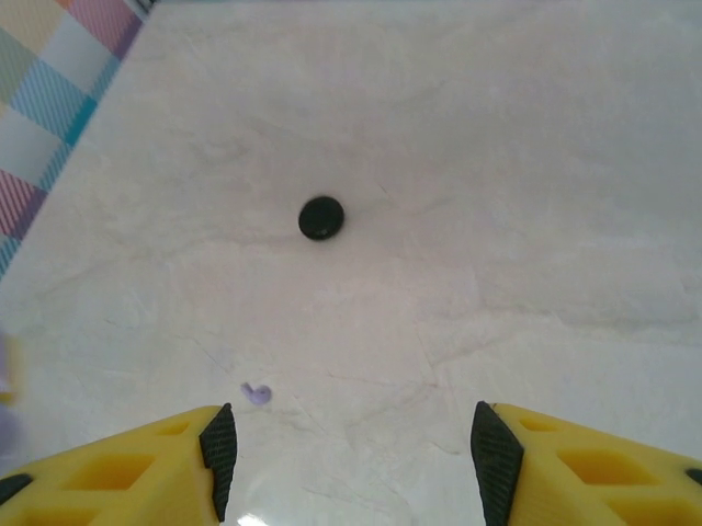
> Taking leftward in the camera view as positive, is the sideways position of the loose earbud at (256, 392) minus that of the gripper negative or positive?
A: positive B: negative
A
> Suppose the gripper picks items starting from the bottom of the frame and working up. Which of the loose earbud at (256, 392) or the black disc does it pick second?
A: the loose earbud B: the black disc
B
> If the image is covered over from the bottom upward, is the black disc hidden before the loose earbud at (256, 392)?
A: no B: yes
A
